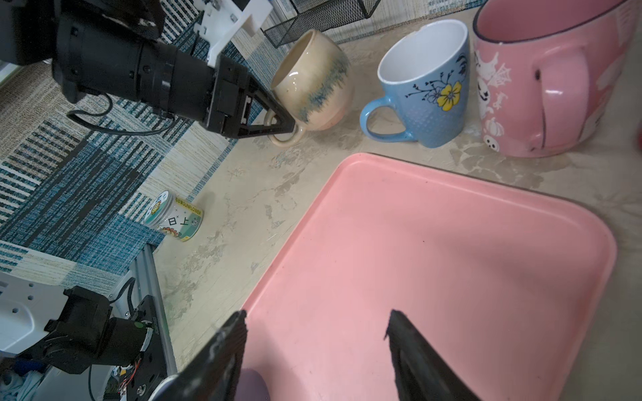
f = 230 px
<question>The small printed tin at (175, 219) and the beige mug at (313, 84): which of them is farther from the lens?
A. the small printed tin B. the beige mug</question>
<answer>A</answer>
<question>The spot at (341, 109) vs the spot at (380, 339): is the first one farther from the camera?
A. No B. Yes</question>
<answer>B</answer>
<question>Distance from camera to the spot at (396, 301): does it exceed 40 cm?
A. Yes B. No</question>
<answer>B</answer>
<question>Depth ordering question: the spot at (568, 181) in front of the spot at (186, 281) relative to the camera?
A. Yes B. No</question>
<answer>A</answer>
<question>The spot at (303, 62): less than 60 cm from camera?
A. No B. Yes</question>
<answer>B</answer>
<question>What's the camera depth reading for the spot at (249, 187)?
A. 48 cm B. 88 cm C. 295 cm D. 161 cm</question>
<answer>A</answer>
